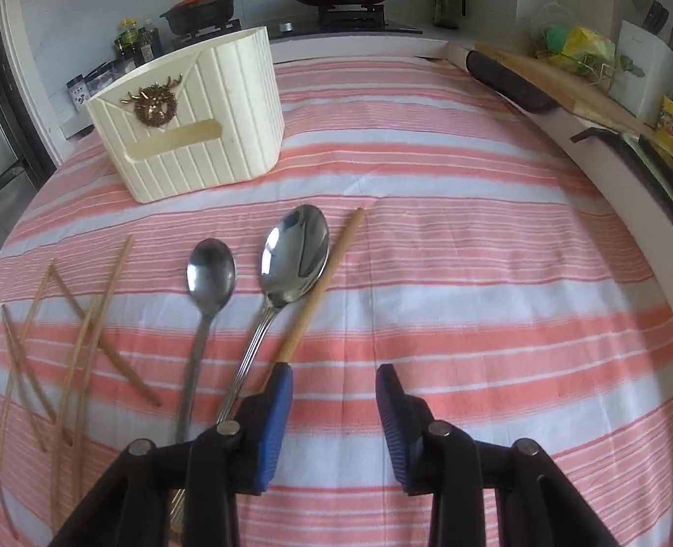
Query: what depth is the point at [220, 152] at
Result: 22.6 cm.
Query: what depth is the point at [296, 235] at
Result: 18.3 cm.
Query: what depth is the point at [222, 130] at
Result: 21.0 cm.
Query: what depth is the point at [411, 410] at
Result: 8.0 cm.
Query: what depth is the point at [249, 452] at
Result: 6.3 cm.
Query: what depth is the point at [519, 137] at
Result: 29.8 cm.
